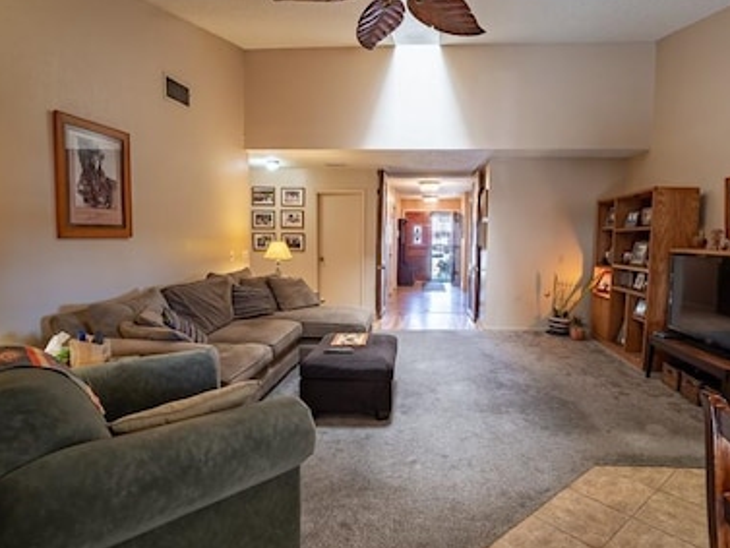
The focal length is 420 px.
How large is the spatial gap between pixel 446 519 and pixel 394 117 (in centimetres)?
385

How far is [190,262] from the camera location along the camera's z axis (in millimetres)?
4272

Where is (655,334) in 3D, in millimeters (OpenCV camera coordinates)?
(2633, 532, 3559)

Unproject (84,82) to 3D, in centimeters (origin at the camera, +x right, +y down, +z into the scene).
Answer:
(-189, -133, 305)

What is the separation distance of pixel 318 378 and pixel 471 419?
3.53 ft

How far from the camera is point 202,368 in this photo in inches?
84.7

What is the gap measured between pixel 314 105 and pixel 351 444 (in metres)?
3.61

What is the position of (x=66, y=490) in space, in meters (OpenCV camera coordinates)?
(-0.75, 0.55, 1.18)

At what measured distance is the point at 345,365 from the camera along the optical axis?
2.85 meters

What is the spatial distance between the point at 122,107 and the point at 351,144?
2.14 metres

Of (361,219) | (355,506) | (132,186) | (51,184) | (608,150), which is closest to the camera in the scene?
(355,506)

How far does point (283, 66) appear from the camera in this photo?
184 inches

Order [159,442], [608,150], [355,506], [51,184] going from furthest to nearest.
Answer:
[608,150], [51,184], [355,506], [159,442]

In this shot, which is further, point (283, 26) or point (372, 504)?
point (283, 26)

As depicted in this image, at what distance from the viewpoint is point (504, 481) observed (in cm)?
216

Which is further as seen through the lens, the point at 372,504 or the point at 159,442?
the point at 372,504

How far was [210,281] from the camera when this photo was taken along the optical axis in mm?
4097

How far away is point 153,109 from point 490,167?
3.67m

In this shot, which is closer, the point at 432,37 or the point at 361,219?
the point at 432,37

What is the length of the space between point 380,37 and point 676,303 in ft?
10.7

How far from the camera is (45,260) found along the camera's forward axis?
9.42 ft

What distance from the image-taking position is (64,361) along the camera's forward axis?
2398 millimetres

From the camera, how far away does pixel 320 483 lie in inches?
87.3
